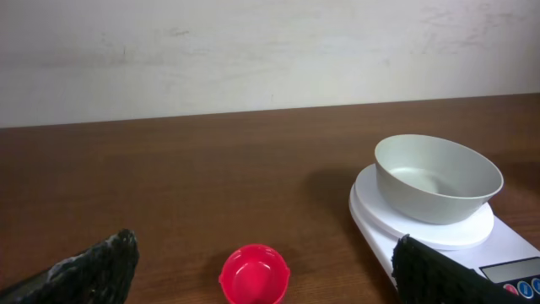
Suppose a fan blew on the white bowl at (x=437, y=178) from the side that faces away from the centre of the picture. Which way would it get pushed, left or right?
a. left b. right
a
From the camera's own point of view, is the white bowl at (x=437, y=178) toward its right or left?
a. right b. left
a
